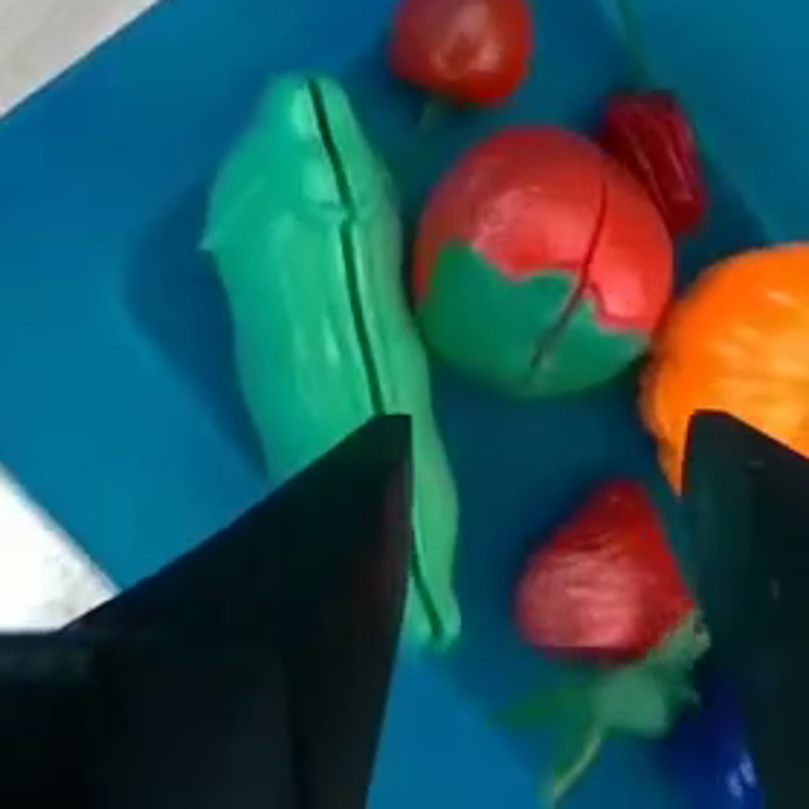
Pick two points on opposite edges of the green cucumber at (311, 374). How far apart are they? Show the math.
True size ≈ 3.0 cm
Endpoints: (240, 393), (423, 347)
Size in the image = √((423 − 240)² + (393 − 347)²) = 189 px
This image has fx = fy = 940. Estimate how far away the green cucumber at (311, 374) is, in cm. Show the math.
Depth = focal length × true size / size in the image = 940 × 3.0 / 189 = 14.9 cm
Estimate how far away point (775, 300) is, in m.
0.15
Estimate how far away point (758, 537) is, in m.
0.08
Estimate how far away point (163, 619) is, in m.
0.06
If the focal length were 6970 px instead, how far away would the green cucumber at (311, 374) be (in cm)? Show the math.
Depth = focal length × true size / size in the image = 6970 × 3.0 / 189 = 110.6 cm
